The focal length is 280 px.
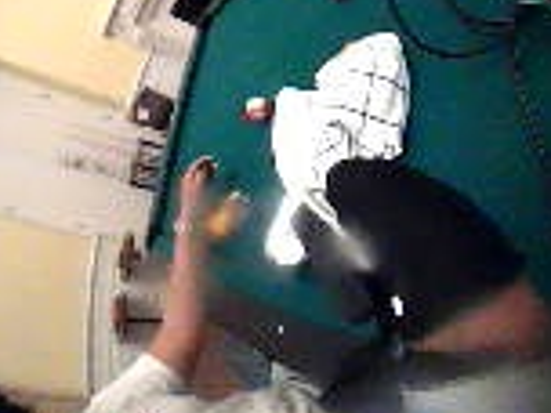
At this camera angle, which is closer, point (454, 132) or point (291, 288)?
point (454, 132)

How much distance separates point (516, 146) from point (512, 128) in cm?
2.1

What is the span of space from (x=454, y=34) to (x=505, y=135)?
16.1 cm

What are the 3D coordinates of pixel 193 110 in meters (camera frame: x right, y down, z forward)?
(-0.333, -0.378, 1.060)

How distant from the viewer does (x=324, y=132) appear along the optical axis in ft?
1.21

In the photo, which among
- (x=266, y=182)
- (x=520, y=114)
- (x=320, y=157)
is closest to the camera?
(x=520, y=114)

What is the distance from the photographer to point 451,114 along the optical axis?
0.986ft

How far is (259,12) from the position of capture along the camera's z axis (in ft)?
2.50

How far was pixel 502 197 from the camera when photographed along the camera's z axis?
24.8cm

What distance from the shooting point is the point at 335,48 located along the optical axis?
1.553 feet

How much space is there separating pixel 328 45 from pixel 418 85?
23.9 centimetres

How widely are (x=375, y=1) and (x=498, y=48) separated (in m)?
0.26

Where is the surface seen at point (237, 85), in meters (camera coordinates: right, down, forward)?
(-0.116, -0.360, 0.780)

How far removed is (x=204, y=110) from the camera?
95.7 cm

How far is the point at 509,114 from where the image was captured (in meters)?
0.24

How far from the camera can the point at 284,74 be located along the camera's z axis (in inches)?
23.52

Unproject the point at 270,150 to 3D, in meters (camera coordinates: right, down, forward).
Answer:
(-0.011, -0.119, 0.592)

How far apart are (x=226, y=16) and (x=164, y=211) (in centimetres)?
87.9

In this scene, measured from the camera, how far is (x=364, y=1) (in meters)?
0.42

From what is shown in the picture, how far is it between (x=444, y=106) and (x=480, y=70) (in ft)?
0.22

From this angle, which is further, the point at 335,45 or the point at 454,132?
the point at 335,45

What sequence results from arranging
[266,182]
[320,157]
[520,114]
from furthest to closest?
[266,182] → [320,157] → [520,114]

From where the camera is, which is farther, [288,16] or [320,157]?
[288,16]
